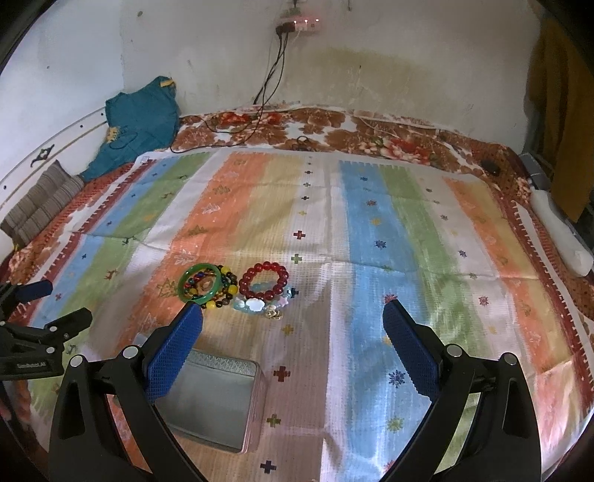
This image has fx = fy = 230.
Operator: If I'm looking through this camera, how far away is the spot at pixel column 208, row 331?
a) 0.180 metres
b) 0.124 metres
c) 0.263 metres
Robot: c)
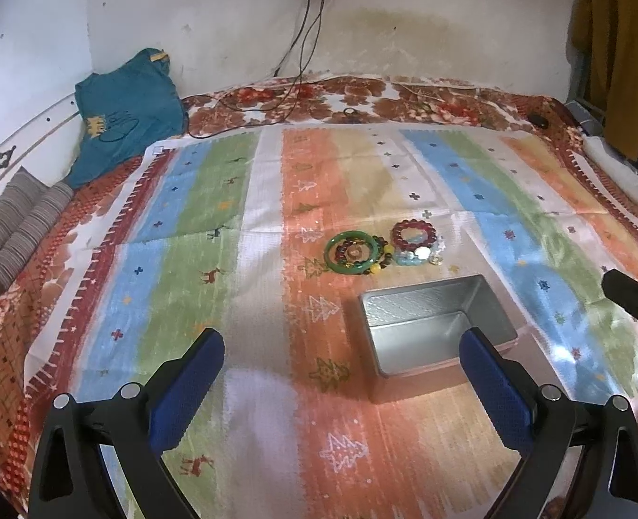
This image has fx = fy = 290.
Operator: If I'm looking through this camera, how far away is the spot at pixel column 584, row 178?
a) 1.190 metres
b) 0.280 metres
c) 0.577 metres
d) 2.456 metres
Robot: c)
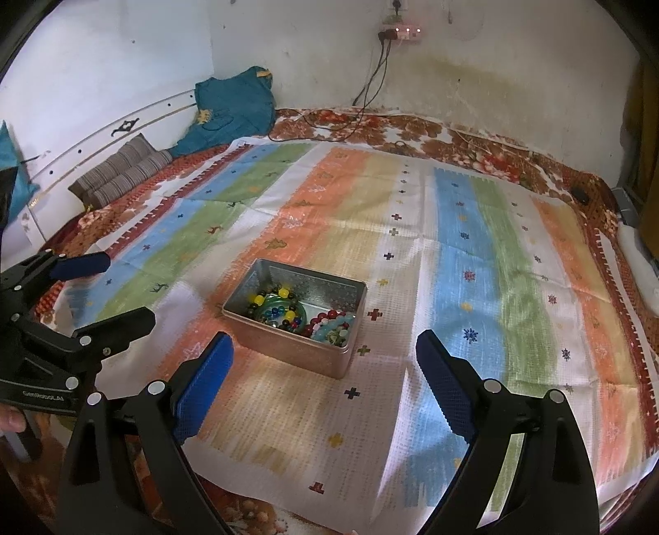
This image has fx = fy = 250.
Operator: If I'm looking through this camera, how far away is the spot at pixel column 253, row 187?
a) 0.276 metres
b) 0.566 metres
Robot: b)
